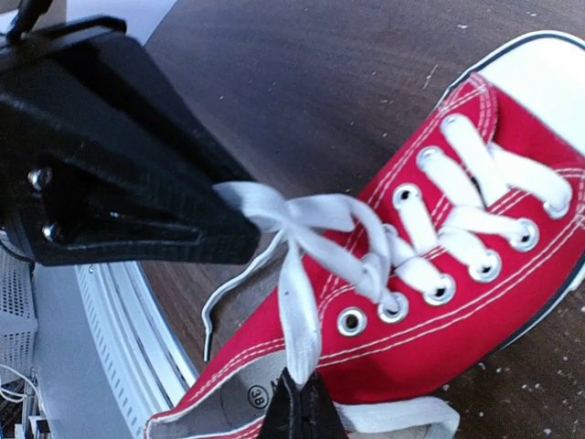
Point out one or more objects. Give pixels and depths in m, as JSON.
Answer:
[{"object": "loose knot", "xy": [302, 219], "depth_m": 0.086}]

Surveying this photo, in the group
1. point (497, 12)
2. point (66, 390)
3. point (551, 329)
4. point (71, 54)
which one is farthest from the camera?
point (66, 390)

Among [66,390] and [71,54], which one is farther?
[66,390]

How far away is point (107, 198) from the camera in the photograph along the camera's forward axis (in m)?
0.088

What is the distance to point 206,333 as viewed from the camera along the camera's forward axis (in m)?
0.196

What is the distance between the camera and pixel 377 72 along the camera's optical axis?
17.0 centimetres

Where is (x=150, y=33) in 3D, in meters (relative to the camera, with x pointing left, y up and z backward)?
(0.257, 0.322, -0.436)

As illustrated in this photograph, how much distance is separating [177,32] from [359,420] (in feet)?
1.531

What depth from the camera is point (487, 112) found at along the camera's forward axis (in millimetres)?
89

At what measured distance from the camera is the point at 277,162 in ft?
0.643

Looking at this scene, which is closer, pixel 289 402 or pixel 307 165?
pixel 289 402

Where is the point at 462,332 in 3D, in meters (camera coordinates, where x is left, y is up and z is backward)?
(-0.049, -0.034, -0.079)

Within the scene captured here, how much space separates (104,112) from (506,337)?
133mm

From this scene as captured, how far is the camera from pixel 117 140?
62mm

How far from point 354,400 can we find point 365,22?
0.221 m

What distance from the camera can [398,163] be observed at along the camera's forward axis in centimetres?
10.5

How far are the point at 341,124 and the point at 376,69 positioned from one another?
1.69 inches

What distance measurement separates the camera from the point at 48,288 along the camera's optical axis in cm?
43.6
